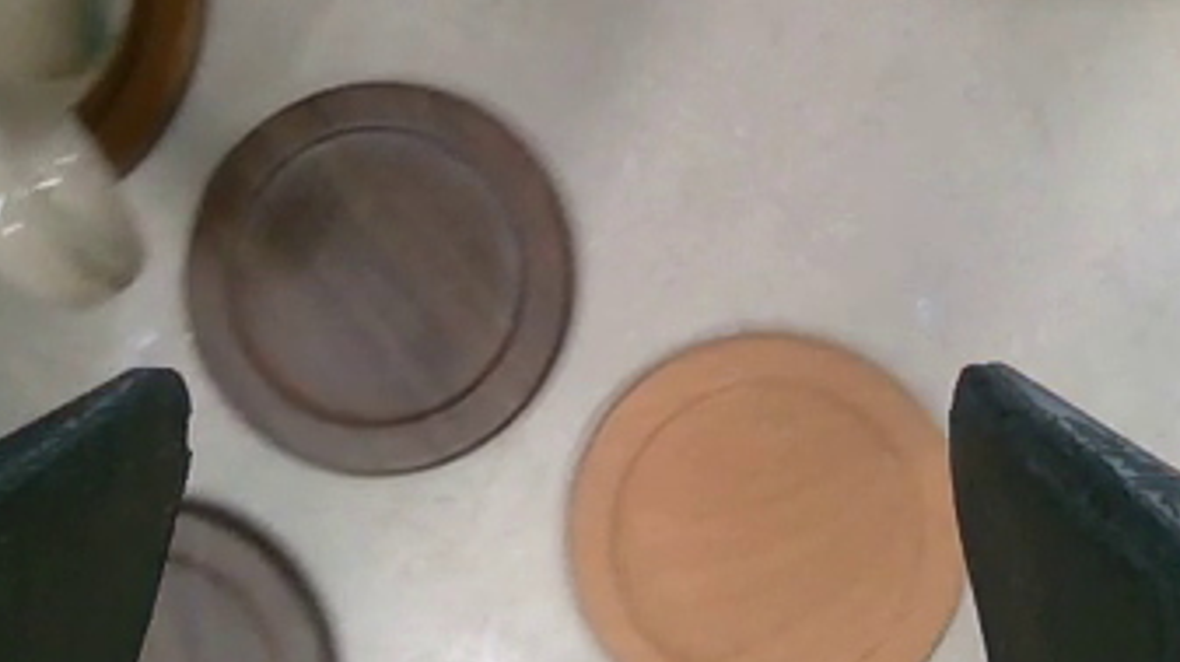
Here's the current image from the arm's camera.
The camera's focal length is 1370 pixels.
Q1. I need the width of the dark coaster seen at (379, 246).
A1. Approximately 8.9 cm.

